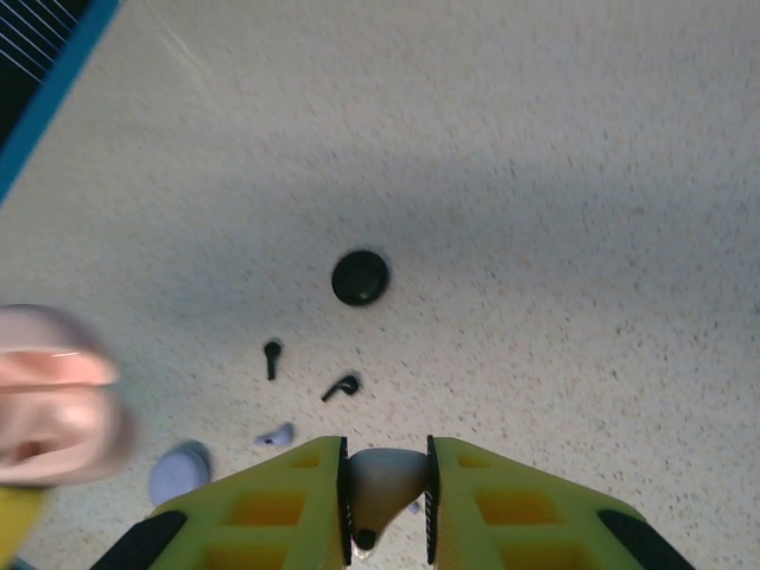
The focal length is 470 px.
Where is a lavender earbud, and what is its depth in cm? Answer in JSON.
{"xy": [276, 436], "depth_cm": 36.4}
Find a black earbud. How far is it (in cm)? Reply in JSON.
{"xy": [272, 356], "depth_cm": 39.1}
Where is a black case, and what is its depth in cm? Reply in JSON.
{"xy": [360, 277], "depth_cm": 38.1}
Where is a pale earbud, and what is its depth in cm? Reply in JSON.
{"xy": [381, 481], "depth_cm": 8.1}
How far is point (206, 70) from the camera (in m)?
0.558
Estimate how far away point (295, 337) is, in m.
0.399
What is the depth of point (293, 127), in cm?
48.5
